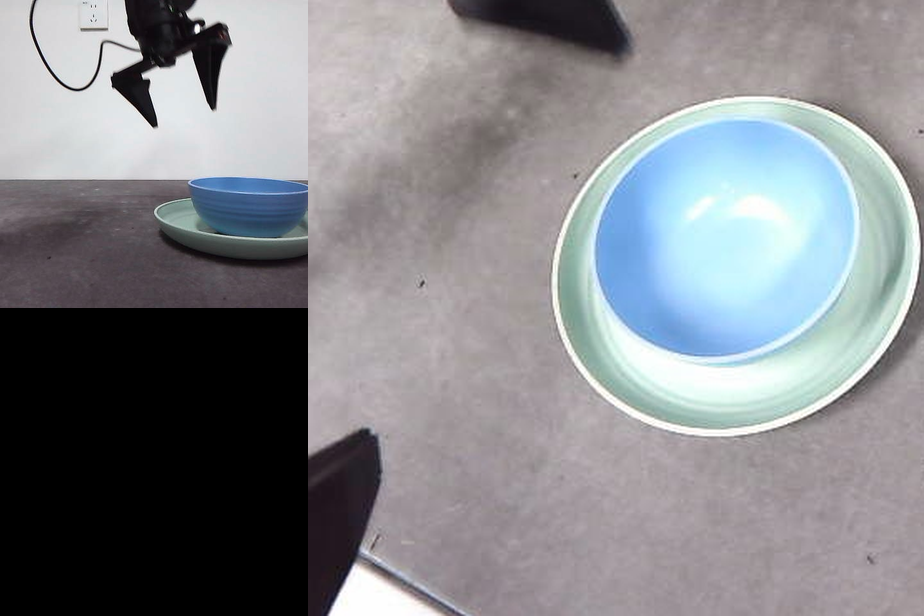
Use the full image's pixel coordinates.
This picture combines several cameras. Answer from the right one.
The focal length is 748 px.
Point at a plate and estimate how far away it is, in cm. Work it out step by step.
Position in the image: (883, 256)
Edges: (553, 266), (918, 266)
Size in pixels = 918 - 553 = 365 px
True size ≈ 19.8 cm
Distance from the camera = focal length × true size / size in pixels = 748 × 19.8 / 365 = 40.6 cm
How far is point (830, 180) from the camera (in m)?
0.383
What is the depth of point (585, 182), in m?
0.482
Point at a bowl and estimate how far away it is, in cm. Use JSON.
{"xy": [725, 238], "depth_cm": 43.3}
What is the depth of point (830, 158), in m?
0.373
